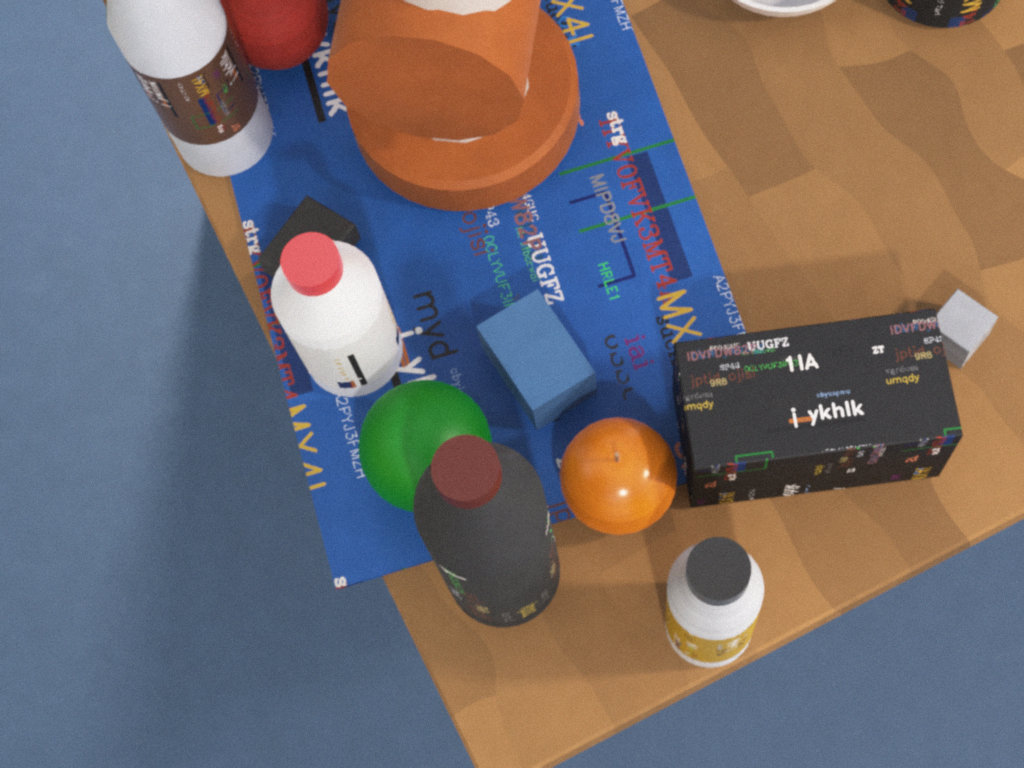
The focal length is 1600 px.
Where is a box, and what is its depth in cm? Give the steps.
Location: (814, 408)
Endpoints: (678, 426), (952, 390)
Size in the image = √((952 - 678)² + (426 - 390)²) = 276 px
Real size ≈ 14.1 cm
Depth = focal length · real size / size in the image = 1600 · 14.1 / 276 = 81.7 cm
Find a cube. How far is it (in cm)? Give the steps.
Location: (963, 327)
Endpoints: (938, 312), (980, 344)
Size in the image = √((980 - 938)² + (344 - 312)²) = 53 px
Real size ≈ 2.9 cm
Depth = focal length · real size / size in the image = 1600 · 2.9 / 53 = 87.5 cm
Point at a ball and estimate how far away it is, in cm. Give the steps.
Location: (413, 435)
Endpoints: (368, 479), (464, 394)
Size in the image = √((464 - 368)² + (479 - 394)²) = 128 px
Real size ≈ 6.8 cm
Depth = focal length · real size / size in the image = 1600 · 6.8 / 128 = 85.0 cm
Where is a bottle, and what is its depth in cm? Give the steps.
Location: (488, 530)
Endpoints: (433, 559), (545, 500)
Size in the image = √((545 - 433)² + (559 - 500)²) = 127 px
Real size ≈ 5.8 cm
Depth = focal length · real size / size in the image = 1600 · 5.8 / 127 = 73.1 cm
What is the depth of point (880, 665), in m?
1.52
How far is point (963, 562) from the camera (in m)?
1.55
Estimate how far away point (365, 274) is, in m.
0.84
